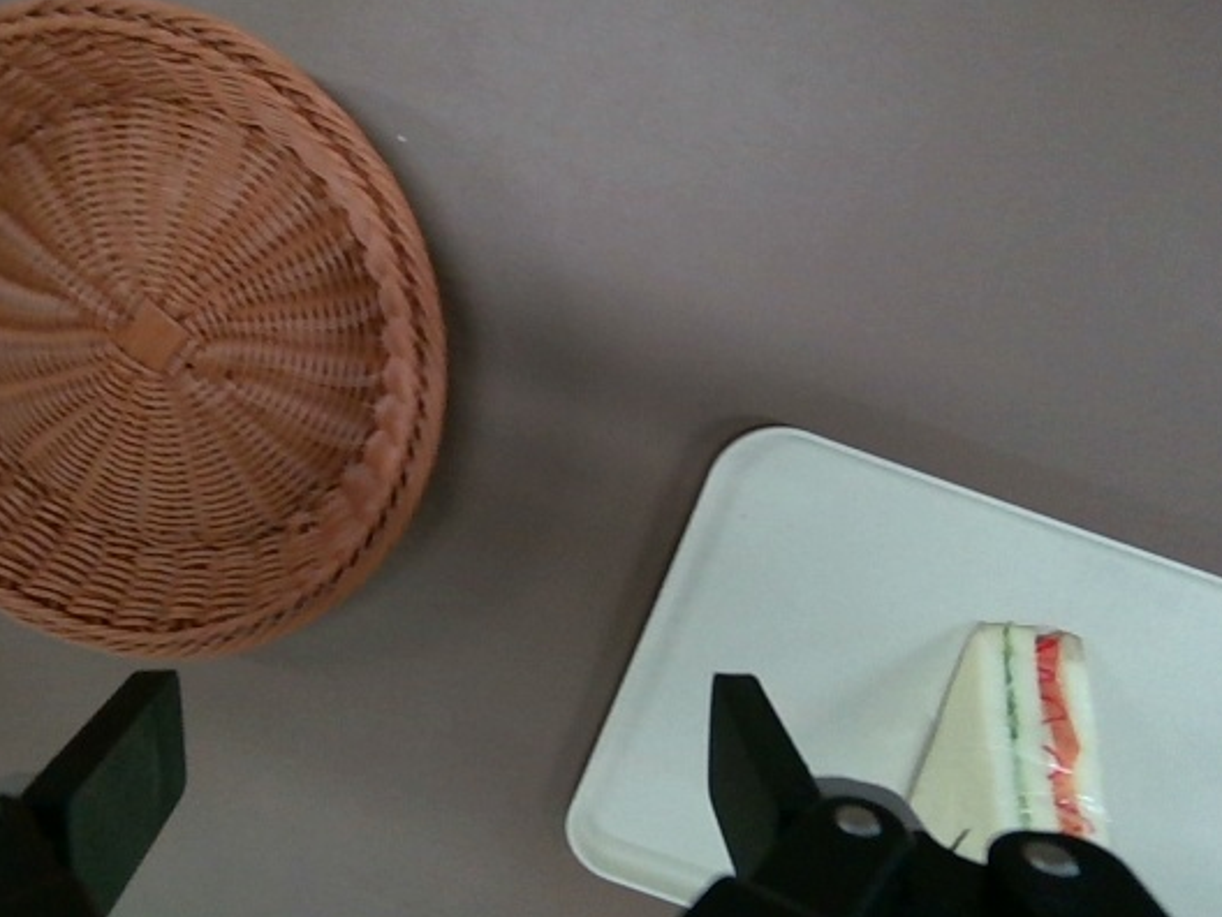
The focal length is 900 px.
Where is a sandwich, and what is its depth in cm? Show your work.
Location: (1024, 744)
Endpoints: (927, 745), (1093, 727)
Size in the image = √((1093 - 927)² + (745 - 727)²) = 167 px
Physical size ≈ 7.4 cm
Depth = focal length × physical size / size in the image = 900 × 7.4 / 167 = 39.9 cm
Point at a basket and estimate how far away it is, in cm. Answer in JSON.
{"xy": [121, 323], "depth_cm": 43.3}
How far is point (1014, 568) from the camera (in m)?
0.42
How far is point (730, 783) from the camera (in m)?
0.13
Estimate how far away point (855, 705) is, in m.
0.45
